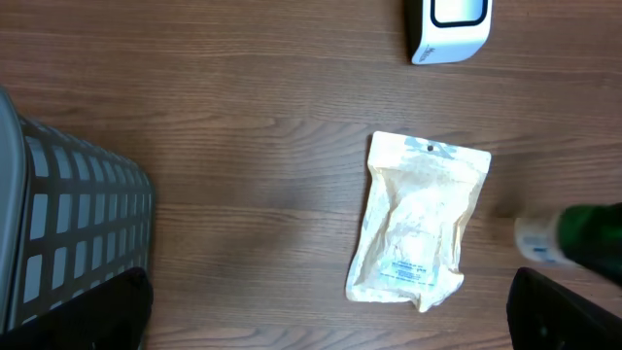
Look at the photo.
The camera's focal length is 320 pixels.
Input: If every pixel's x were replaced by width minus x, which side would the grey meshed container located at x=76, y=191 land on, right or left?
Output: right
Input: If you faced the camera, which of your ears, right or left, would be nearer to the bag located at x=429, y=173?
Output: left
